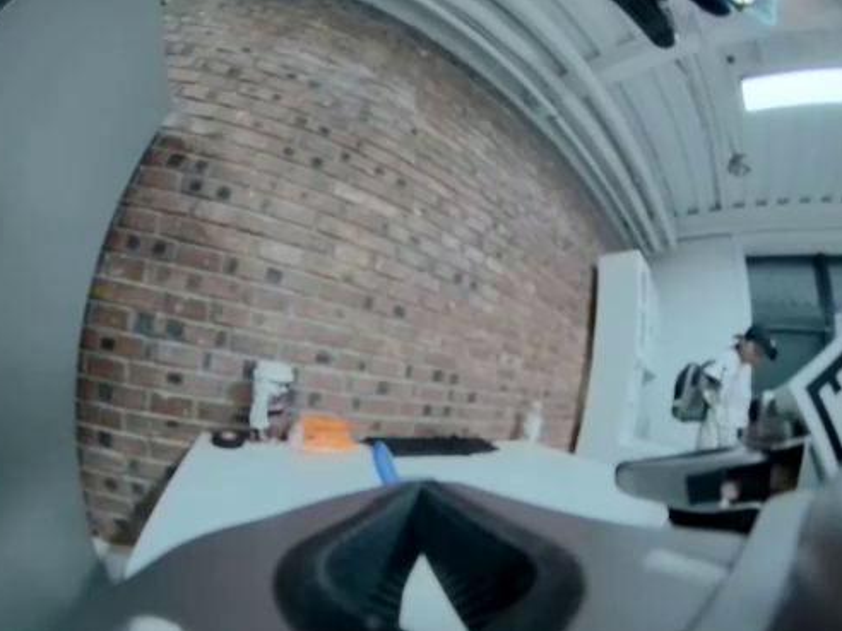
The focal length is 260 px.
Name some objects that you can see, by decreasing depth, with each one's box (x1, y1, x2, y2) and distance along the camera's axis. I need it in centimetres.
white cabinet: [575, 251, 661, 463], 120.9 cm
small white bottle: [524, 400, 543, 443], 101.6 cm
black keyboard: [363, 436, 496, 457], 75.6 cm
orange box: [299, 416, 356, 451], 56.6 cm
white figurine: [250, 361, 294, 441], 51.0 cm
black round object: [212, 429, 246, 448], 46.2 cm

